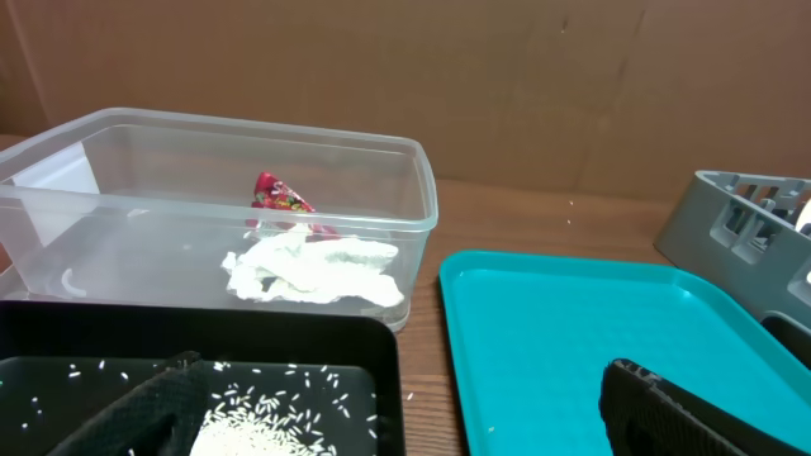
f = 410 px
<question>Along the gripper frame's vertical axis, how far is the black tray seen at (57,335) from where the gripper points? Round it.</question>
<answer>Down 4 in.</answer>
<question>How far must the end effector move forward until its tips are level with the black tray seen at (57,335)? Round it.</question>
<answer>5 in.</answer>
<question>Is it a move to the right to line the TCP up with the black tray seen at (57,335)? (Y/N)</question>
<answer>N.</answer>
